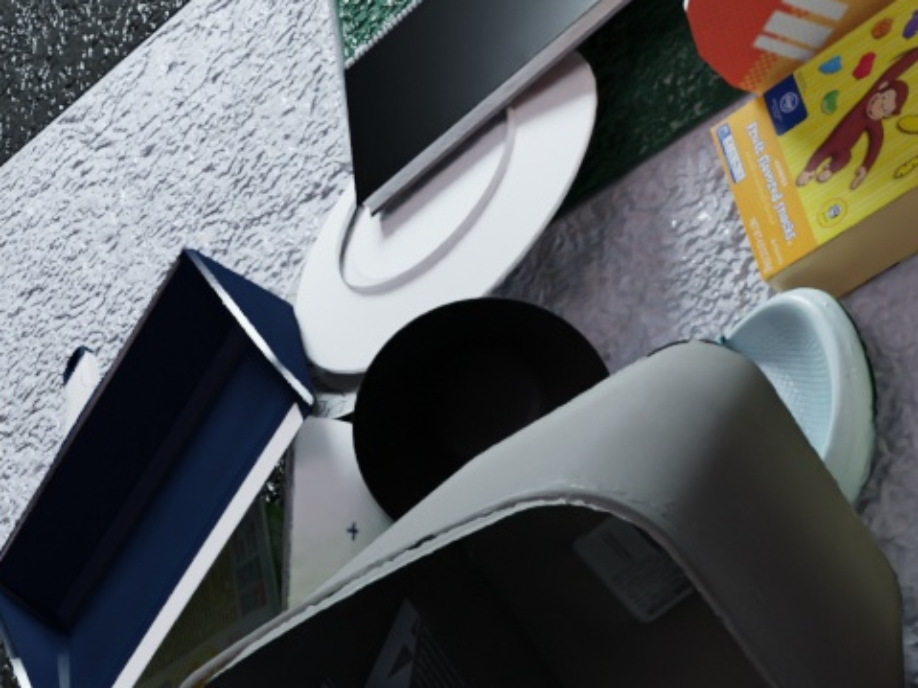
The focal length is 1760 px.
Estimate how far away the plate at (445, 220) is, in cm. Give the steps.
Endpoints: (294, 314), (596, 114)
Physical size: about 18.8 cm
Size in pixels = sqrt((596 - 294)^2 + (314 - 114)^2) = 362 px
Distance from the camera = focal length * physical size / size in pixels = 1760 * 18.8 / 362 = 91.4 cm
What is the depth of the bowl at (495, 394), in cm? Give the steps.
Endpoints: (361, 478), (579, 330)
Physical size: about 12.6 cm
Size in pixels = sqrt((579 - 361)^2 + (478 - 330)^2) = 263 px
Distance from the camera = focal length * physical size / size in pixels = 1760 * 12.6 / 263 = 84.3 cm
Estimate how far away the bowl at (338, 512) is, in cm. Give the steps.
Endpoints: (309, 418), (302, 603)
Physical size: about 9.2 cm
Size in pixels = sqrt((309 - 302)^2 + (603 - 418)^2) = 185 px
Distance from the camera = focal length * physical size / size in pixels = 1760 * 9.2 / 185 = 87.5 cm
